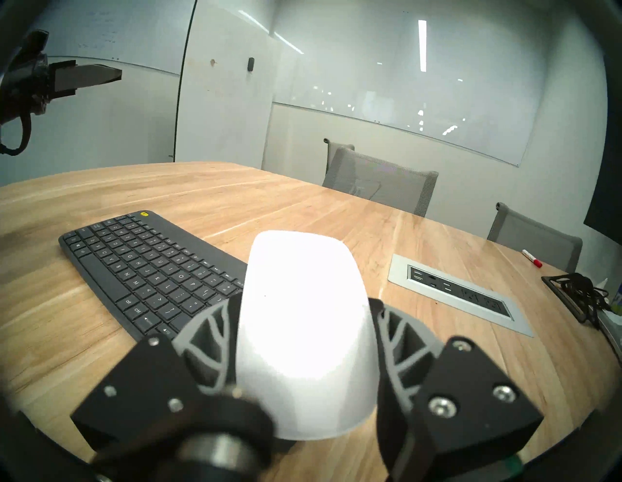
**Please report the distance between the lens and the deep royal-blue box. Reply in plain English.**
The camera can't see the deep royal-blue box from here.

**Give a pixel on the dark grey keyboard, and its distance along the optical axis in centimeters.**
(144, 270), 22.5 centimetres

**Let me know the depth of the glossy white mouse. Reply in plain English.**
From where the picture was taken, the glossy white mouse is about 9.2 centimetres away.

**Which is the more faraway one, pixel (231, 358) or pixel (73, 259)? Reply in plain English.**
Checking pixel (231, 358) against pixel (73, 259), the farther from the camera turns out to be pixel (73, 259).

